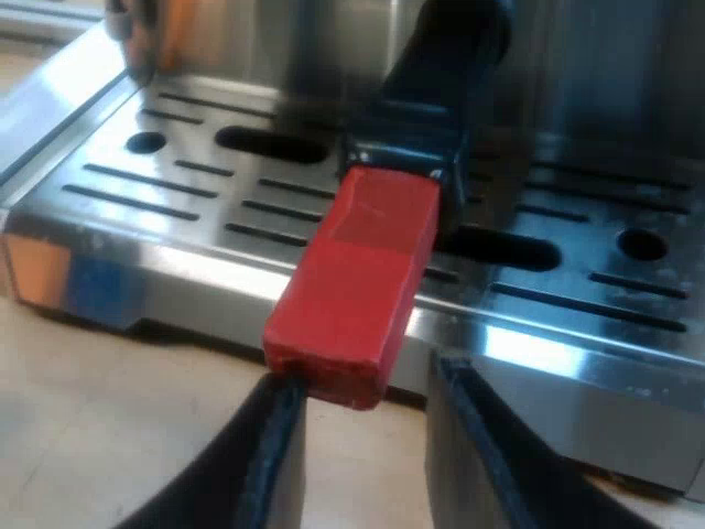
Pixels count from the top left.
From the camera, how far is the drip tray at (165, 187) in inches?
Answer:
11.8
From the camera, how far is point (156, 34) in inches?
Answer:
13.5
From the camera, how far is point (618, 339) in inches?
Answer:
9.1
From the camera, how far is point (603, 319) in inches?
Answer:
9.3
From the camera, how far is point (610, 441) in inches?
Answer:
9.1
